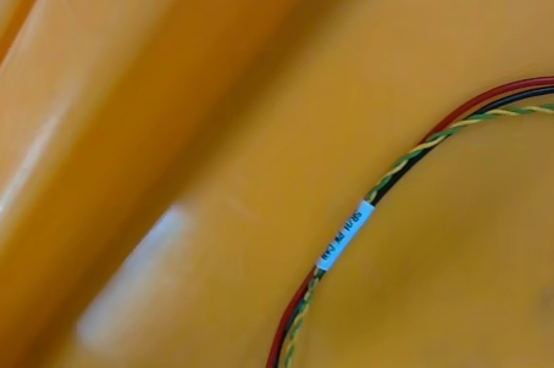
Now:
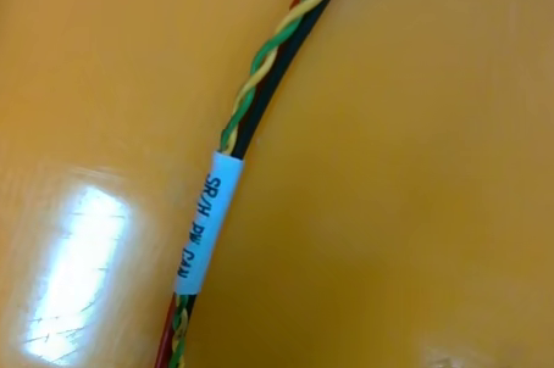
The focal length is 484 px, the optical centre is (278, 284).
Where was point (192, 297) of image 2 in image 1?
[323, 272]
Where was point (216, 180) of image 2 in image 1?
[359, 214]
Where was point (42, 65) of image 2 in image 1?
[288, 135]
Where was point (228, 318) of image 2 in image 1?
[337, 290]
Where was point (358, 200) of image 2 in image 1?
[427, 241]
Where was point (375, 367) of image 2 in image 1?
[410, 338]
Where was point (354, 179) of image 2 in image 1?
[428, 230]
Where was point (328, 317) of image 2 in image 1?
[393, 302]
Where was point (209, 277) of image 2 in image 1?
[334, 264]
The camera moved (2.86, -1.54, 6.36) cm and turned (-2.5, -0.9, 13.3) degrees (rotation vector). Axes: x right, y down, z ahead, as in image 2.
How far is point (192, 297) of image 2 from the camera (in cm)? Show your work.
Match in image 1: (323, 272)
Lens distortion: small
With the camera's turn undone = (323, 272) rotated by (2.5, 0.9, -13.3) degrees = (324, 240)
Disparity in x = 324 − 192 = 132 px
Pixels from centre = 324 − 278 = 46 px
Depth = (focal length × move right − pixels from centre × move ahead) / disparity = (484 × 2.86 − 46 × 6.36) / 132 = (1384.24 − 292.56) / 132 = 1091.68 / 132 = 8.3 cm
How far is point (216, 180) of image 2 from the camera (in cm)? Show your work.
Match in image 1: (359, 214)
Lens distortion: small
With the camera's turn undone = (359, 214) rotated by (2.5, 0.9, -13.3) degrees = (347, 174)
Disparity in x = 347 − 216 = 131 px
Pixels from centre = 347 − 278 = 69 px
Depth = (focal length × move right − pixels from centre × move ahead) / disparity = (484 × 2.86 − 69 × 6.36) / 131 = (1384.24 − 438.84) / 131 = 945.4 / 131 = 7.2 cm
